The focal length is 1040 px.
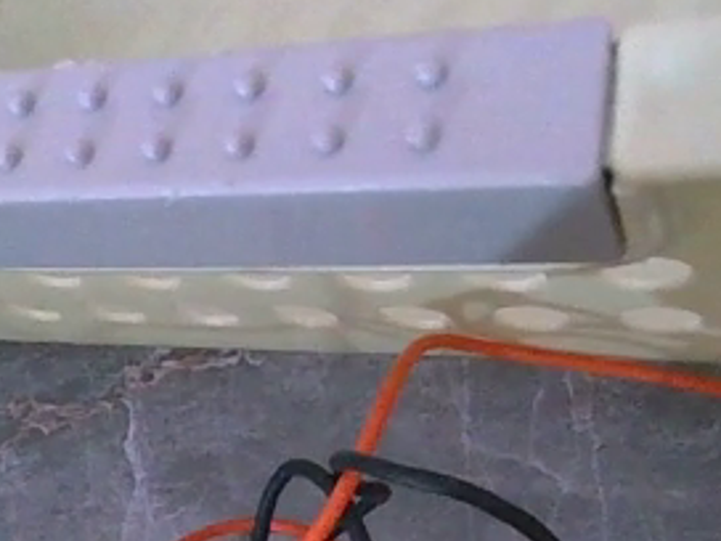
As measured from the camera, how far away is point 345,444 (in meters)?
0.148

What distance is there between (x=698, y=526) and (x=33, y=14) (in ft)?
0.499

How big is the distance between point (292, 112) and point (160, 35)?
128 mm

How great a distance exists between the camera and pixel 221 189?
0.069 metres

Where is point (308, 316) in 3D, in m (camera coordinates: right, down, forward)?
(-0.007, 0.006, 0.134)

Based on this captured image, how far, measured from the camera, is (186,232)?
0.249ft

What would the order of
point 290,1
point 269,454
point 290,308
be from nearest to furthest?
1. point 290,308
2. point 269,454
3. point 290,1

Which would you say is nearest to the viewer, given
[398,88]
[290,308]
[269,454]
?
[398,88]

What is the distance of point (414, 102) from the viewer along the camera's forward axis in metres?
0.065

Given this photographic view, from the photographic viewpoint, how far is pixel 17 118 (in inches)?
3.05

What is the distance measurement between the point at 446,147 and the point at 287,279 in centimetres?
5.8

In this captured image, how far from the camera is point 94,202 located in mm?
73

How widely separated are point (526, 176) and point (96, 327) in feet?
0.347

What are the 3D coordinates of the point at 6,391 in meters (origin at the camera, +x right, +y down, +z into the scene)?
(-0.060, 0.021, 0.174)

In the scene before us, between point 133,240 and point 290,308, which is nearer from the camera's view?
point 133,240

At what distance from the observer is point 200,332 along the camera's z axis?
0.147 m

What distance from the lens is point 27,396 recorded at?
172 mm

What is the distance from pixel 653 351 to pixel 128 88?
0.263ft

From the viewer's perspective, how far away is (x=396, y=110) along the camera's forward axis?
0.215 feet

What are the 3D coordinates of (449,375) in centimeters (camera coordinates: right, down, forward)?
(1.3, 1.5, 14.7)

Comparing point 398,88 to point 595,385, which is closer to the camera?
point 398,88

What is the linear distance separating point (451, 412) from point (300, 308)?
29 mm
